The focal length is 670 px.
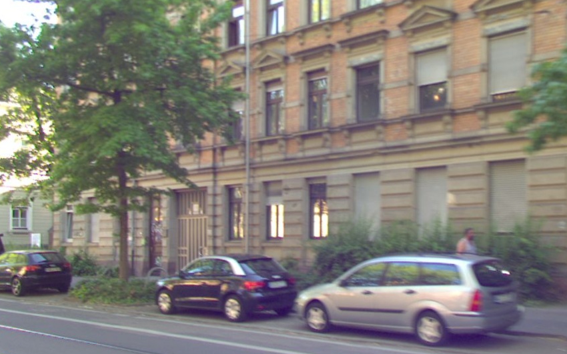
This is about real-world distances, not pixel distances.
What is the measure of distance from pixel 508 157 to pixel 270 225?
9337 millimetres

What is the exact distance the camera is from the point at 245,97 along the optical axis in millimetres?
24346

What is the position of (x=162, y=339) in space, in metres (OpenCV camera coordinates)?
(-2.07, 2.71, 11.36)

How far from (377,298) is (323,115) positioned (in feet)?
38.3

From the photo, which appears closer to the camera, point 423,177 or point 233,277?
point 233,277

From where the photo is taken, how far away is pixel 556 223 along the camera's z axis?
16.1 meters

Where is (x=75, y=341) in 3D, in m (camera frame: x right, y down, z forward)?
(-3.37, 2.60, 10.81)

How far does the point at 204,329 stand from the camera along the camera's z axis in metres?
13.8

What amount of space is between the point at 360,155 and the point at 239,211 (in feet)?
20.0

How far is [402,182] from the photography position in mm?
19334

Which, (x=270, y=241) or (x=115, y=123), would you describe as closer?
(x=115, y=123)

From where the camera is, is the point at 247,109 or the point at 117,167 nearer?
the point at 117,167

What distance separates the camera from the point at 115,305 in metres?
17.8

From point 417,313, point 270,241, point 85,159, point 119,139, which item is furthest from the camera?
point 270,241

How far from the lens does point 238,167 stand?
2433cm

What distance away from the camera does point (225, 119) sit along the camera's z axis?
1731cm

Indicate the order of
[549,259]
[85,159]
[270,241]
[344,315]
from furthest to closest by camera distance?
[270,241] → [85,159] → [549,259] → [344,315]

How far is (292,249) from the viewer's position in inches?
874

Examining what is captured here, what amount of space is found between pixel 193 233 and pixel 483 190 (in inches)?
501

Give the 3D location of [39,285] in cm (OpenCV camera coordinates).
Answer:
(-767, 336, 2119)

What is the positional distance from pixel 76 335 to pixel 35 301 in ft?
34.9

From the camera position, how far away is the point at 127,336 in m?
11.5

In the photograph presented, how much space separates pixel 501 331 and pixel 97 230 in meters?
23.9
